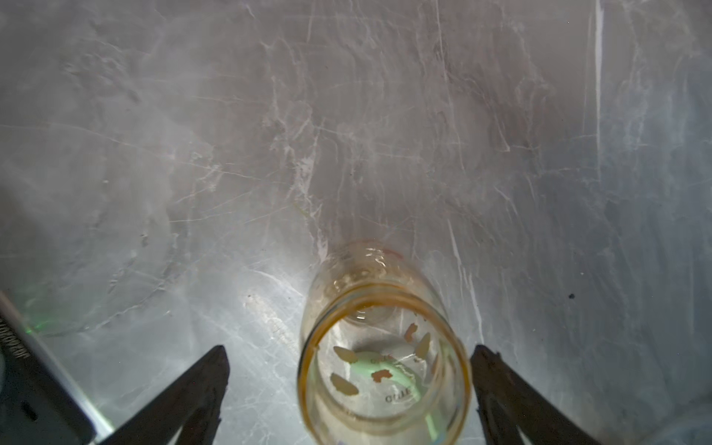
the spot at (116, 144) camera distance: 7.6 inches.
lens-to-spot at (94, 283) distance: 7.5 inches.
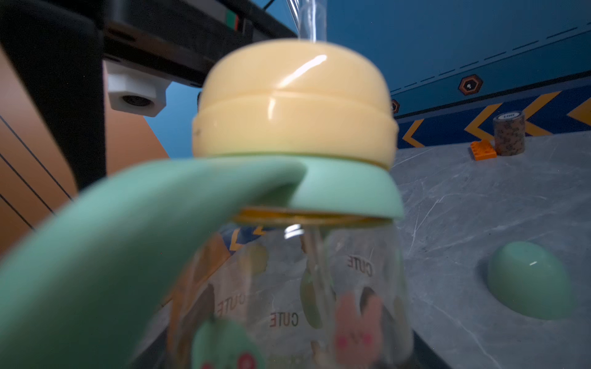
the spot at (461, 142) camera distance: 22.4 inches.
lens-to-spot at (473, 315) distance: 8.7 inches.
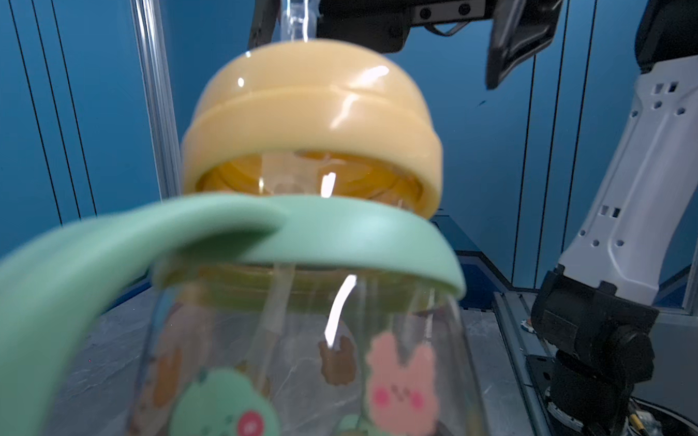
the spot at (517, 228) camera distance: 26.6 inches.
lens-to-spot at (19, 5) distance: 20.0 inches.
